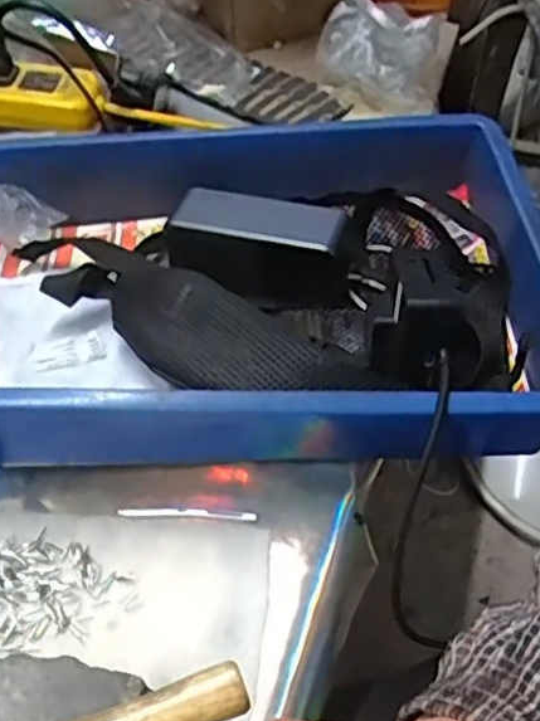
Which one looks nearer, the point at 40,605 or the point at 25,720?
the point at 25,720

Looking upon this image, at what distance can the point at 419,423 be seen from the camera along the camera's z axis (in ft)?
1.429

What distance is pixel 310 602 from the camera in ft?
1.378

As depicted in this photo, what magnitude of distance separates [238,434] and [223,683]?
16.0 centimetres

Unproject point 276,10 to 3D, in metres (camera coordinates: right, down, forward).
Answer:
(0.007, -0.354, 0.839)

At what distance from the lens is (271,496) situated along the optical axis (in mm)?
476

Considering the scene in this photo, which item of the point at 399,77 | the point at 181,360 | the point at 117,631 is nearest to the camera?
the point at 117,631

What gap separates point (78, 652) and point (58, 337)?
0.758 feet

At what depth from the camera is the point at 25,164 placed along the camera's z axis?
2.016 feet

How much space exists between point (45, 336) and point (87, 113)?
19.4 centimetres

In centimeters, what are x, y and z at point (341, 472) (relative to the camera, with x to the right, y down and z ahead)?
(4.7, 7.4, 49.0)

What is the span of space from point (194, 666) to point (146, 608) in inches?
1.77

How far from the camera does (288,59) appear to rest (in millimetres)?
842

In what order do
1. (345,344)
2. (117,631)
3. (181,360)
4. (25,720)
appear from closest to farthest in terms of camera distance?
1. (25,720)
2. (117,631)
3. (181,360)
4. (345,344)

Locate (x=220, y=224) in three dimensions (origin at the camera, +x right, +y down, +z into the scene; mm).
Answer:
(-35, -94, 560)

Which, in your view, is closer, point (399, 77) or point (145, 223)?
point (145, 223)

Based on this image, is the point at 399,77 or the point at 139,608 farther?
the point at 399,77

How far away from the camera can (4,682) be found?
1.104ft

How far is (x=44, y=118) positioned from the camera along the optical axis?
0.634 metres

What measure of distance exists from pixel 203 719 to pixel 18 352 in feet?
0.998

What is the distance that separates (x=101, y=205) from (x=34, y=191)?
5.8 centimetres

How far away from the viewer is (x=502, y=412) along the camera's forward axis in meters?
0.429

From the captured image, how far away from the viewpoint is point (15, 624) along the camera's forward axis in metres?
0.413
